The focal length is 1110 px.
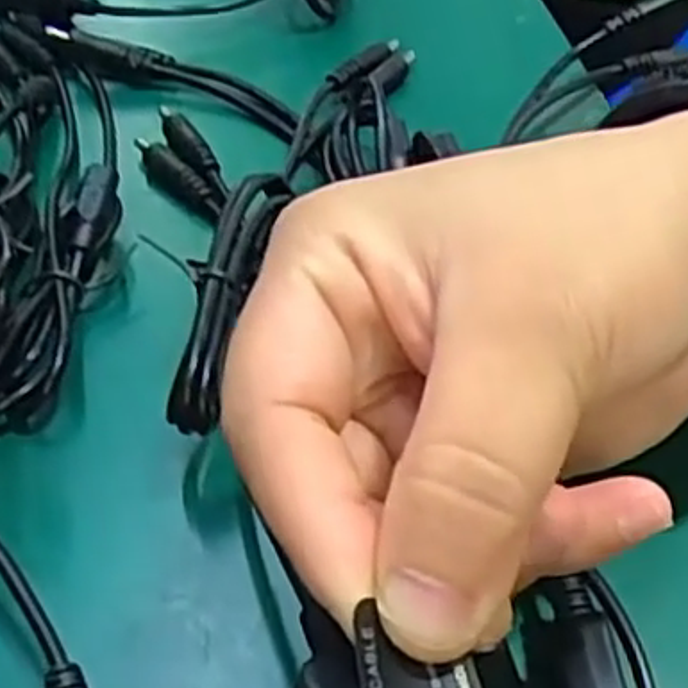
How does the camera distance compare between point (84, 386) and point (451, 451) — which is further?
point (84, 386)

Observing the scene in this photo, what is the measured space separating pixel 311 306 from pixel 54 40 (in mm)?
236

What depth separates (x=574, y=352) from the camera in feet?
0.524

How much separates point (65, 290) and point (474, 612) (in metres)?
0.165

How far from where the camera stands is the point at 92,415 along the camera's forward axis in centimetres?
27.6

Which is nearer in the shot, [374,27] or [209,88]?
[209,88]

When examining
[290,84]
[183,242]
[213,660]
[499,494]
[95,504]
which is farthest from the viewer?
[290,84]

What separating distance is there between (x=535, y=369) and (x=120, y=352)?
15.7 centimetres

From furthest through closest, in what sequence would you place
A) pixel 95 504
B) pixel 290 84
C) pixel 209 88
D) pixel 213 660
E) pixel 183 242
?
pixel 290 84 → pixel 209 88 → pixel 183 242 → pixel 95 504 → pixel 213 660

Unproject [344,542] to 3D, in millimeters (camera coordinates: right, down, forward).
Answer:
(0, 28, 159)

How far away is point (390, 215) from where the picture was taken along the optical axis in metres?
0.181

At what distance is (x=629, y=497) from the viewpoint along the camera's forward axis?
17.7 cm

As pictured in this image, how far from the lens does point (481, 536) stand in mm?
153

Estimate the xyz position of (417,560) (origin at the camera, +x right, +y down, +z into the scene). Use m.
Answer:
(0.010, 0.030, 0.153)

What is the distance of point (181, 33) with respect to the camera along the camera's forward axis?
39.3cm

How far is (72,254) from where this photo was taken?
29.2 centimetres

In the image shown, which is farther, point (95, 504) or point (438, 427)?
point (95, 504)

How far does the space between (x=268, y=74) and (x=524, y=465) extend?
28.2 centimetres

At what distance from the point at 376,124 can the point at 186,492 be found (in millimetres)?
135

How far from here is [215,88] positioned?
0.364 m

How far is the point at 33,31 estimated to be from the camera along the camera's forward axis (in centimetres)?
38.2

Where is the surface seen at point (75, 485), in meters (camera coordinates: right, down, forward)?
(-0.062, 0.033, 0.262)

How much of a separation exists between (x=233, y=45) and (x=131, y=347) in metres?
0.153
